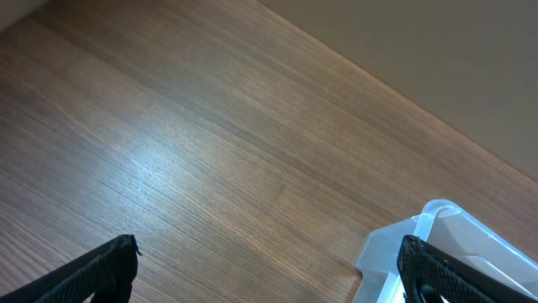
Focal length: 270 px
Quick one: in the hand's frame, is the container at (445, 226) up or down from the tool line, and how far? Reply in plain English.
In the end effector's frame, the vertical correction needed to align with the container at (445, 226) is 139 mm down.
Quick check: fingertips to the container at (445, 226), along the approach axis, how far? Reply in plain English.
The forward offset of the container at (445, 226) from the gripper's fingertips along the tool axis is 169 mm.
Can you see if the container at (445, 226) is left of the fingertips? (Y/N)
N
